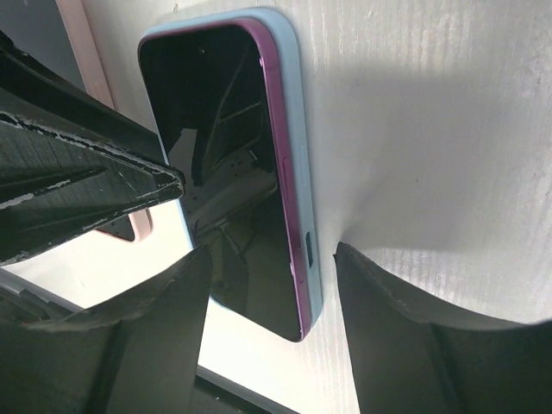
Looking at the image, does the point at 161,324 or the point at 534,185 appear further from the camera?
the point at 534,185

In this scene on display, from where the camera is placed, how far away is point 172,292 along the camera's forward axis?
9.4 centimetres

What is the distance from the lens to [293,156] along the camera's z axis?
128 mm

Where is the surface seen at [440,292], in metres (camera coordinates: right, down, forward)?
(0.068, 0.034, 0.139)

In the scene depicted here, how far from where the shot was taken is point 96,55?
16.7 cm

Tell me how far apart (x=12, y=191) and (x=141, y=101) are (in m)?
0.077

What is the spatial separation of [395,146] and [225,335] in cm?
18.4

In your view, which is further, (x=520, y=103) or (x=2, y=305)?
(x=2, y=305)

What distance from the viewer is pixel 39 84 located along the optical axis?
0.459 feet

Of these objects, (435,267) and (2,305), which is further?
(2,305)

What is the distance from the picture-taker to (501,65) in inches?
3.76

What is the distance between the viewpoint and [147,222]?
0.213 m

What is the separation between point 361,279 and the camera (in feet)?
0.343

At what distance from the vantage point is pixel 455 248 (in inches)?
5.01

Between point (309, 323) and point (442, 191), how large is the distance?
0.085 meters

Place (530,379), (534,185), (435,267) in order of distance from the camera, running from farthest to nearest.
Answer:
(435,267)
(534,185)
(530,379)

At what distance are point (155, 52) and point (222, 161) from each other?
0.052 metres

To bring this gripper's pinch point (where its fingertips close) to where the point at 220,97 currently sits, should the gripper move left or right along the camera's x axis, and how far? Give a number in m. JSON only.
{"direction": "left", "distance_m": 0.020}

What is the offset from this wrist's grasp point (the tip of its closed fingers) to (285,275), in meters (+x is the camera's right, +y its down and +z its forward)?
(0.005, 0.011, 0.000)

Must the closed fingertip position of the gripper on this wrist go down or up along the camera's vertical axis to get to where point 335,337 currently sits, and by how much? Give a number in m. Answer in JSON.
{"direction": "down", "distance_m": 0.052}

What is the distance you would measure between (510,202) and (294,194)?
0.074 m

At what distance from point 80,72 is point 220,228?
0.105 metres

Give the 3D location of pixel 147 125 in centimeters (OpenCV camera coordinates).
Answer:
(-7.0, -4.6, 17.9)

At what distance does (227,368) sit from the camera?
0.873ft

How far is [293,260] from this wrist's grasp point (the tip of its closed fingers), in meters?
0.011

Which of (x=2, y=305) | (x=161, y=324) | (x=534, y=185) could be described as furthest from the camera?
(x=2, y=305)

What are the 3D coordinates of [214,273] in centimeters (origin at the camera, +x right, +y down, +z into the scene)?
(-3.3, 3.3, 17.8)
